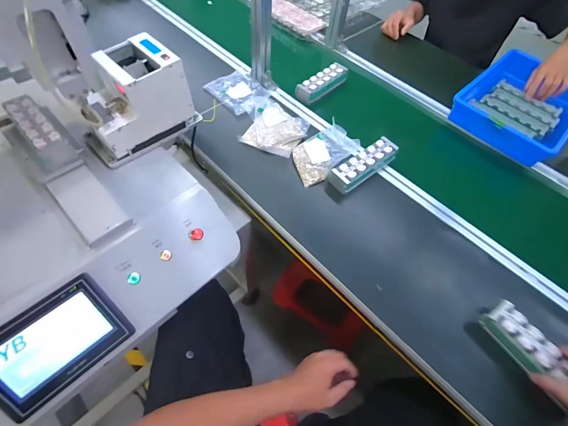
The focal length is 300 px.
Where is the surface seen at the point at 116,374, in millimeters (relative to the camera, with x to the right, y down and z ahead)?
(-660, 638, 1179)

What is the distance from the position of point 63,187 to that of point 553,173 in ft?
4.103

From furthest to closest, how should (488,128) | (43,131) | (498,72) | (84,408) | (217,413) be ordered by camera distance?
(84,408) > (498,72) > (488,128) > (43,131) > (217,413)

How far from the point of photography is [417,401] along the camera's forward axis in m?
0.763

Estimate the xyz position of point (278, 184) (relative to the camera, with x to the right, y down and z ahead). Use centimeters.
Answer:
(-1.8, -8.7, 91.8)

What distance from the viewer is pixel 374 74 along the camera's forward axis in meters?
1.090

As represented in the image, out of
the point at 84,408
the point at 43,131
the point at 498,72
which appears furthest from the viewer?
the point at 84,408

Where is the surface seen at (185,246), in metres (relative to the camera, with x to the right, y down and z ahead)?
(-0.206, 0.071, 0.627)

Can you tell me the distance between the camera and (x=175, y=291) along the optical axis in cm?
62.0

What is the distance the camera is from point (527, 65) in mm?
1010

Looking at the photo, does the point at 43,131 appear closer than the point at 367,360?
Yes

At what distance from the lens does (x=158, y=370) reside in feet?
2.053

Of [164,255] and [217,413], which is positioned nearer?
[217,413]

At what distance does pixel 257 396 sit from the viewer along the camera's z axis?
508 millimetres

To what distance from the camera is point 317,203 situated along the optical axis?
0.882m

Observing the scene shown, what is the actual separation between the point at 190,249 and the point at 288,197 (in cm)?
37.5

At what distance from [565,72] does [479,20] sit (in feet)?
1.678

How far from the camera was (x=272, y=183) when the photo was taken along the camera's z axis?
92.2cm

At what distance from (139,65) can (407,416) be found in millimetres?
1044

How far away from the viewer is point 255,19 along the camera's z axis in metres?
0.798

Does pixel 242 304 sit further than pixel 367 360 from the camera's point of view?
Yes

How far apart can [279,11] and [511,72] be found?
877 millimetres

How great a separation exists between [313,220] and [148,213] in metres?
0.465
